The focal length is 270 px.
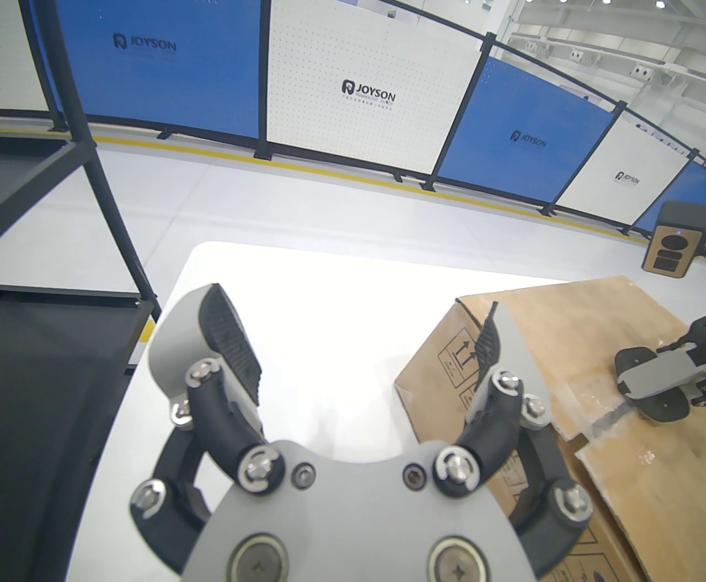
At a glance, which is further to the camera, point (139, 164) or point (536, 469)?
point (139, 164)

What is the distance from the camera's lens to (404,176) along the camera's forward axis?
8.047 ft

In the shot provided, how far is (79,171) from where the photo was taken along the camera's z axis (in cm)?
141.9

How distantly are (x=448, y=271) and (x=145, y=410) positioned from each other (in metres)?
0.490

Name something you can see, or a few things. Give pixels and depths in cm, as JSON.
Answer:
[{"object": "box", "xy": [596, 331], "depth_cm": 22.4}]

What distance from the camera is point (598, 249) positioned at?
8.408 ft

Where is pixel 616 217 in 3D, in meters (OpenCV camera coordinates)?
(3.134, -0.905, 3.017)

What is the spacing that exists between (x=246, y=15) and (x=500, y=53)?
1744 mm

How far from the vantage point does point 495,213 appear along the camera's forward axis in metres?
2.459

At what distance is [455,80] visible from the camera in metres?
1.872

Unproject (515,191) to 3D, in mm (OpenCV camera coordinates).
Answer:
(1589, -1018, 2634)

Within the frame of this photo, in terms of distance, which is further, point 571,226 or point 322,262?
point 571,226

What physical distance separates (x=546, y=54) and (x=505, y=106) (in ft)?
7.074

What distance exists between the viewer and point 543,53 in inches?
118.51

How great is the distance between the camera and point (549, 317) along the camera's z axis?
22.0 centimetres

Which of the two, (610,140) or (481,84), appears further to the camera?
(610,140)

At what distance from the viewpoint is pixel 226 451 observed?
0.206 ft

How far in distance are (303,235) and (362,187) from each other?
34.89 inches
